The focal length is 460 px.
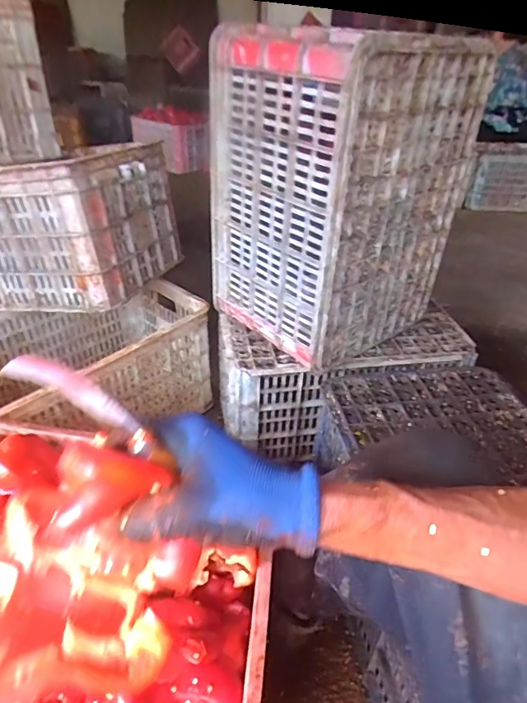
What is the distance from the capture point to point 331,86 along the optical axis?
58.2 cm

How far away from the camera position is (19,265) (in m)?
0.92

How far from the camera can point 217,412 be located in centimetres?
120.8

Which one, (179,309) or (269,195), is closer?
(269,195)

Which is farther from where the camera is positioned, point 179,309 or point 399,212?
point 179,309

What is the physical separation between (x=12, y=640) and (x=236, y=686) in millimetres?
246

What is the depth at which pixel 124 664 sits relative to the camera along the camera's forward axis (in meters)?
0.28

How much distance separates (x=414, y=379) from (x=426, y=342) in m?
0.15

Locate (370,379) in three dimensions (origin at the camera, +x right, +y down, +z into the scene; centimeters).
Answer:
(20.1, 5.2, 86.4)

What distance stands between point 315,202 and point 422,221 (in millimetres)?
253

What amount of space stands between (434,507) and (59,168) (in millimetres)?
760

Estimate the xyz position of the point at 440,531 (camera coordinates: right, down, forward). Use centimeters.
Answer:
(11.4, 11.7, 30.0)

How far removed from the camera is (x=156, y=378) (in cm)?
100.6

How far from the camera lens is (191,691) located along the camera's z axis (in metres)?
0.43

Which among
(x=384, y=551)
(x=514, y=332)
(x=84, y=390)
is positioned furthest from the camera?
(x=514, y=332)

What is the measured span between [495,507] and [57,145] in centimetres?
105.4

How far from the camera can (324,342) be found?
788 millimetres

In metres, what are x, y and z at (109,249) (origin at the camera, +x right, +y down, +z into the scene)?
(-0.294, -0.196, 0.885)

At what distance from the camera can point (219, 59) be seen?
70.5 centimetres

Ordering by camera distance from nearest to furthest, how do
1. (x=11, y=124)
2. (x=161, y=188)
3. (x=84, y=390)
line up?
1. (x=84, y=390)
2. (x=11, y=124)
3. (x=161, y=188)

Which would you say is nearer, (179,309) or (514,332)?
(179,309)

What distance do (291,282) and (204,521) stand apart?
22.41 inches

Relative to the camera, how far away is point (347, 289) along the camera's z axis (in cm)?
77.1
